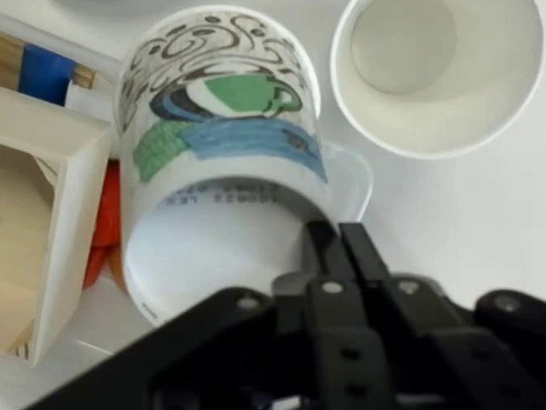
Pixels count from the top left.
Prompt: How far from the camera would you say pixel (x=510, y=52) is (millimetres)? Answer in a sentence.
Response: Along the camera's viewing axis, pixel (x=510, y=52) is 278 millimetres out.

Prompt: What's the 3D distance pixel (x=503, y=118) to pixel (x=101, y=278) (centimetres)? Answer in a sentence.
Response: distance from pixel (x=503, y=118) to pixel (x=101, y=278) is roughly 28.6 centimetres

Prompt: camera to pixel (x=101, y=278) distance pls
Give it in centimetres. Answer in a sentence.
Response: From the viewpoint of this photo, pixel (x=101, y=278) is 42.3 centimetres away.

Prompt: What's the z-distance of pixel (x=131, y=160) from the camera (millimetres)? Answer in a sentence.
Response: Seen from the camera, pixel (x=131, y=160) lies at a depth of 193 millimetres.

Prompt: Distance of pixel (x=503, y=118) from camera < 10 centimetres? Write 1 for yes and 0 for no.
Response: 0

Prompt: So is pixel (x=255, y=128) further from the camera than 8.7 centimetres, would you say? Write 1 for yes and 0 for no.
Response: 1

